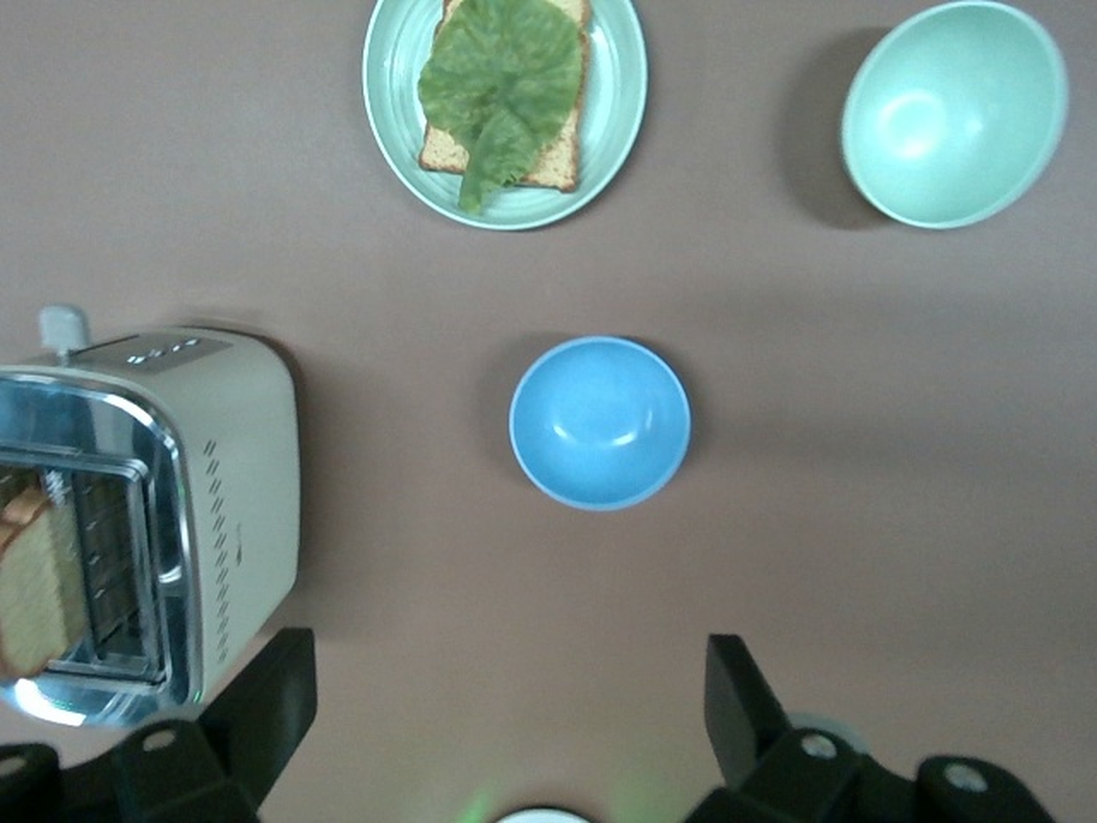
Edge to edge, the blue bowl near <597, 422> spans 5 in.
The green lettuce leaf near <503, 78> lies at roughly 18 in from the camera.
